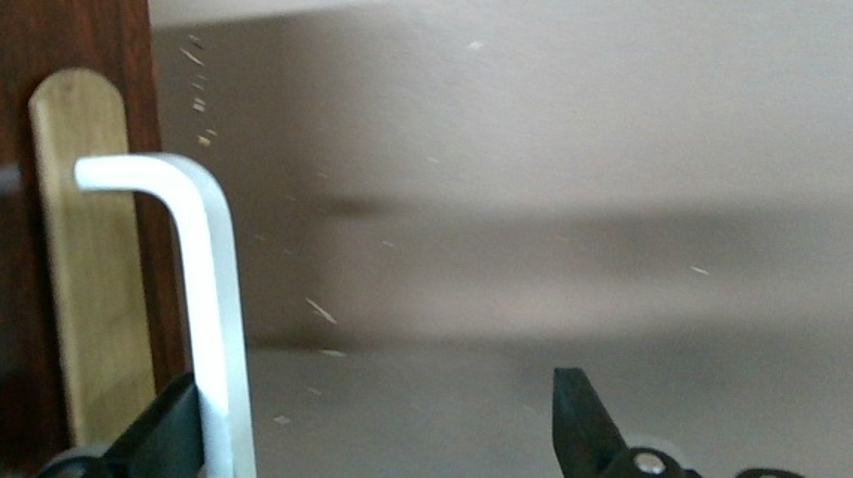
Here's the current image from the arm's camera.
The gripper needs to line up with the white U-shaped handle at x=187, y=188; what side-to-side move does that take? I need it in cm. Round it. Roughly 4 centimetres left.
